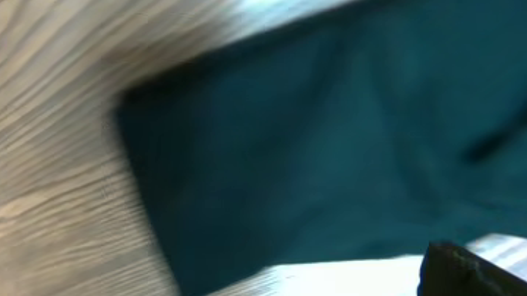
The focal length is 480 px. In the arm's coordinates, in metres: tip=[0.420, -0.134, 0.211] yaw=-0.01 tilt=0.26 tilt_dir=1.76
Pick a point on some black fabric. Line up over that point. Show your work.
Black fabric: pixel (439, 115)
Where the gripper would land: (213, 74)
Gap right in the image ≈ 0.145 m
Gap up in the image ≈ -0.024 m
Image right, in the arm's axes = (cos(yaw), sin(yaw)) = (cos(-0.01), sin(-0.01)) = (1.000, -0.010)
Image up, in the arm's axes = (-sin(yaw), cos(yaw)) = (0.010, 1.000)
Move = gap right * image right + gap up * image up = 0.145 * (1.000, -0.010) + (-0.024) * (0.010, 1.000) = (0.145, -0.025) m
Goal = tip + move = (0.420, -0.134) + (0.145, -0.025) = (0.565, -0.159) m
Length of the move = sqrt(0.145^2 + (-0.025)^2) = 0.147 m
Lined up to begin with (within 0.02 m)? 0.147 >= 0.02, so no
